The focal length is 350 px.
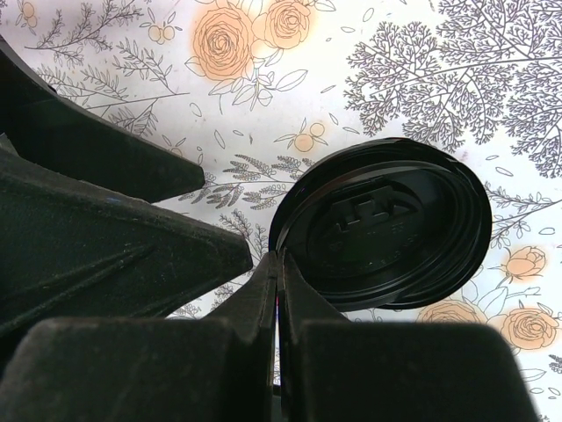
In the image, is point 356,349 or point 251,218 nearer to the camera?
point 356,349

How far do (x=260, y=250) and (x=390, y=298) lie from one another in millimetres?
89

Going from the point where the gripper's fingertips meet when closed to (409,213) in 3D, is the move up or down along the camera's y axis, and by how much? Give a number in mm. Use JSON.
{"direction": "up", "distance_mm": 20}

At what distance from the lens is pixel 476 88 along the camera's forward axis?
0.174 meters

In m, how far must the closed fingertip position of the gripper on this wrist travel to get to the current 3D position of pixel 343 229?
0.041

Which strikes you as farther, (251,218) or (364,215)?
(251,218)

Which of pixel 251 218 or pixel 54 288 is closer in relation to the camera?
pixel 54 288

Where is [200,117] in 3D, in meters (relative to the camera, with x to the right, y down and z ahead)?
(-0.052, -0.063, 0.222)

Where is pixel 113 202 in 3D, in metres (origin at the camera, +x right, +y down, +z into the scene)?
(-0.044, -0.003, 0.090)

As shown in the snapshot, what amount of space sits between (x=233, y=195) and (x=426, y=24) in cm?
14.6

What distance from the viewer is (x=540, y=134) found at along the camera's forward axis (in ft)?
0.559

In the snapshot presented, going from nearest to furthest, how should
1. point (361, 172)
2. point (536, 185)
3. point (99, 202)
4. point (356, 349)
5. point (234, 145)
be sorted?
point (356, 349), point (99, 202), point (361, 172), point (536, 185), point (234, 145)

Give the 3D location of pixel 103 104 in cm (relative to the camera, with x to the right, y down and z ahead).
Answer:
(-12.6, -7.8, 24.1)

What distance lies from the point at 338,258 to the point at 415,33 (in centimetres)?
12.3

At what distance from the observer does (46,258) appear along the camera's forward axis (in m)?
0.088

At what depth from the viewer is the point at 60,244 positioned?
3.46 inches

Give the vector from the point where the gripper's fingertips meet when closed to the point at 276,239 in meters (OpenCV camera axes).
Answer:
(-0.001, -0.007, 0.023)

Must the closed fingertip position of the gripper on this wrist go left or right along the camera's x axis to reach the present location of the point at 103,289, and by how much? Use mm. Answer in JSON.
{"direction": "left", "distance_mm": 50}

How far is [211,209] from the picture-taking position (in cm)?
23.6

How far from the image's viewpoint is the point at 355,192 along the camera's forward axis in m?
0.162

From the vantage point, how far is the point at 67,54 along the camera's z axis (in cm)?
24.1

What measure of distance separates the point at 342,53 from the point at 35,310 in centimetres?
18.0

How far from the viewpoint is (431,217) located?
0.550 ft

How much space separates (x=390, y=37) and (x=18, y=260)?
0.615 ft

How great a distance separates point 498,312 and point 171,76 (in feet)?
0.803

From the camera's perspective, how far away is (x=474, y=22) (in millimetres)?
168

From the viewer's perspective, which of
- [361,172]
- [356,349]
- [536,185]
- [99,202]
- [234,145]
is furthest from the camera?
[234,145]
